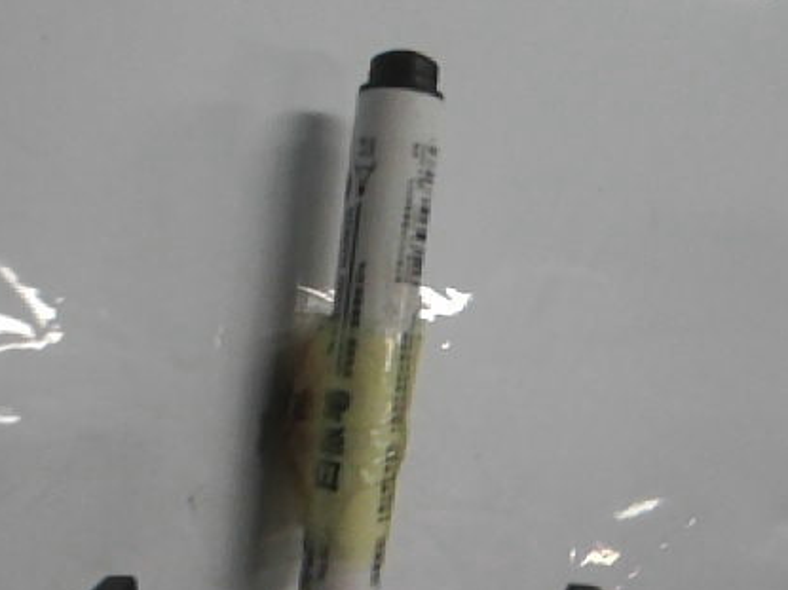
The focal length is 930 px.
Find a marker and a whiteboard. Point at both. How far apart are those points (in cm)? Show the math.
Marker: pixel (357, 376), depth ≈ 17.1 cm
Whiteboard: pixel (44, 190), depth ≈ 15.0 cm
Difference across the image ≈ 5.8 cm
Depth difference = 17.1 - 15.0 = 2.1 cm
Straight-line distance = √(difference across the image² + depth difference²) = √(5.8² + 2.1²) = 6.2 cm
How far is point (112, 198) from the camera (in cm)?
15.7
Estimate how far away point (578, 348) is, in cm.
22.7
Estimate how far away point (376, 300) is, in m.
0.170
